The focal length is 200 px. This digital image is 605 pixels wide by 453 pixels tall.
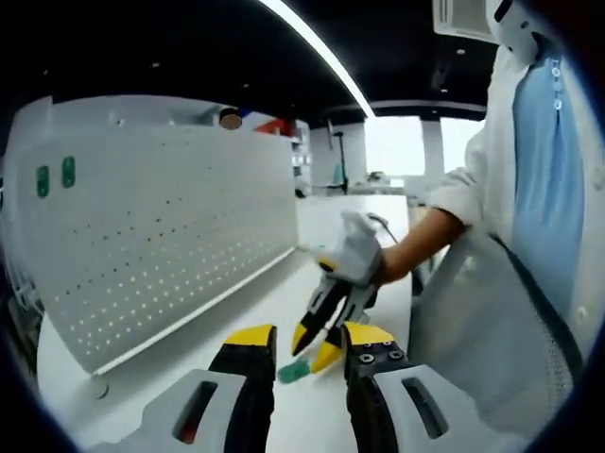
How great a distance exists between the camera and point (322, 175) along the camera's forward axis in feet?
17.086

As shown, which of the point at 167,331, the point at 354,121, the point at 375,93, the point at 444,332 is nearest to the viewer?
the point at 444,332

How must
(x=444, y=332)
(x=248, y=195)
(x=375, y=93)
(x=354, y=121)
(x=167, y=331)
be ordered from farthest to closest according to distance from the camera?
(x=354, y=121) > (x=375, y=93) > (x=248, y=195) > (x=167, y=331) > (x=444, y=332)

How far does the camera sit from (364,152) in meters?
5.076

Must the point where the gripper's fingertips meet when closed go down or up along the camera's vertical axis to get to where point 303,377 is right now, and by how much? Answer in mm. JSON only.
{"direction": "down", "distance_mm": 142}

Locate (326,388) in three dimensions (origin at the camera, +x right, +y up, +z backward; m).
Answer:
(0.026, -0.196, -0.192)

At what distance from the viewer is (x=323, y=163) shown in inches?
202.63

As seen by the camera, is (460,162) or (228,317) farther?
(460,162)

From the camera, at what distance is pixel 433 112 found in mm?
3901

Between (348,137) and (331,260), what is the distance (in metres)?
5.758

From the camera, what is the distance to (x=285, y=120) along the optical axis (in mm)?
4535

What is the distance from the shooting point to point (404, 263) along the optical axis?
0.255 metres

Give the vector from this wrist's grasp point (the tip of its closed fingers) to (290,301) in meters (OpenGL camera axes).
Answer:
(-0.028, -0.094, -0.268)

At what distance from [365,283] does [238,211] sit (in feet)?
1.080

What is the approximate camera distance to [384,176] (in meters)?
3.881

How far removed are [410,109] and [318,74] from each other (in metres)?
3.010

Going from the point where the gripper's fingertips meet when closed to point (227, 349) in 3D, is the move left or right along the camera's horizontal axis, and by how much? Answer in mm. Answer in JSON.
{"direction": "left", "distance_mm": 32}

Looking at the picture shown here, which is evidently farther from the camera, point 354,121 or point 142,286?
point 354,121

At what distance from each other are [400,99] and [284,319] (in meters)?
5.578

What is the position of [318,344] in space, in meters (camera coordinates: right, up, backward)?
(0.019, -0.174, -0.270)

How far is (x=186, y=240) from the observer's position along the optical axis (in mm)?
326

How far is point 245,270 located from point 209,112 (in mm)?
2960

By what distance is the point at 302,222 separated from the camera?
104.1 cm

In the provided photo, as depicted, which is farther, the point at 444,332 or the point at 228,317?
the point at 228,317

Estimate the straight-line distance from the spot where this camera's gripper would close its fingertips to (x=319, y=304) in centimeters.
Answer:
14.5

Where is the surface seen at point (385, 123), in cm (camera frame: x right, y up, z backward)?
(219.3, 295.8, -465.1)

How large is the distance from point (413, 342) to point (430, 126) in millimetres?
5787
